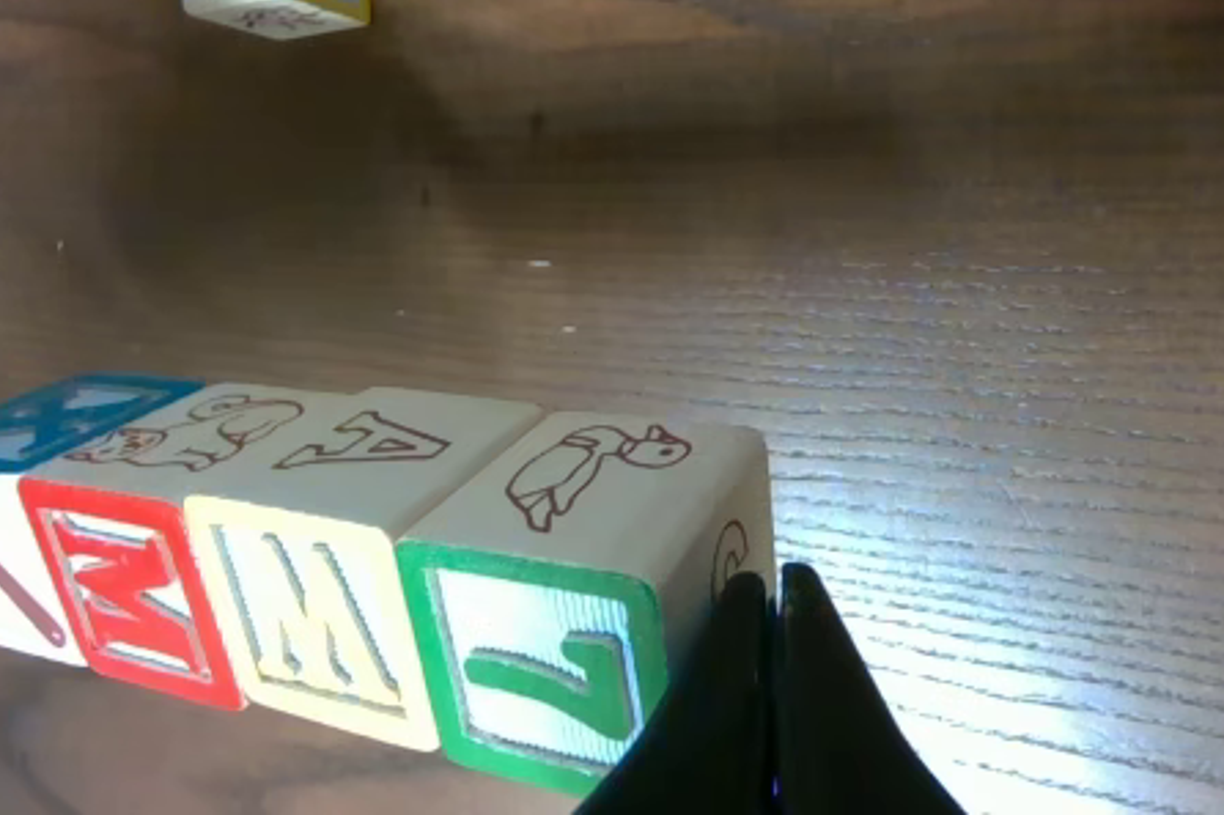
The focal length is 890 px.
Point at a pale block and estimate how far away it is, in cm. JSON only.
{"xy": [569, 563], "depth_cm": 8.3}
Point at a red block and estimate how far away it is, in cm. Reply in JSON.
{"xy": [111, 536], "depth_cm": 10.7}
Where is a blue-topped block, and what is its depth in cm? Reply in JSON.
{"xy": [15, 434], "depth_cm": 12.4}
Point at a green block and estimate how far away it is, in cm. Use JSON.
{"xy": [539, 632], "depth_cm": 8.6}
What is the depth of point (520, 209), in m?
0.22
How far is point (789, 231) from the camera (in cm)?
19.8
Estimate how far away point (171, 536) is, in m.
0.10
